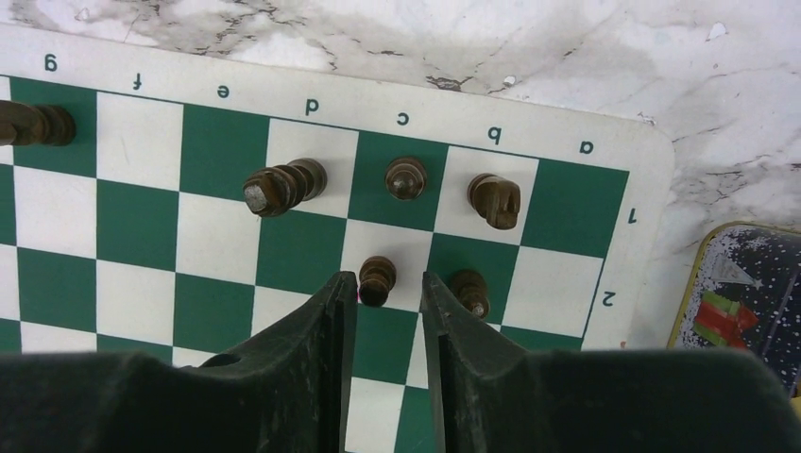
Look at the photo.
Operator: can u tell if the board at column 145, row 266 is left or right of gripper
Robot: left
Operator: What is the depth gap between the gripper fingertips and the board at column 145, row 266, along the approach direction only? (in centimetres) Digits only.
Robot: 2.4
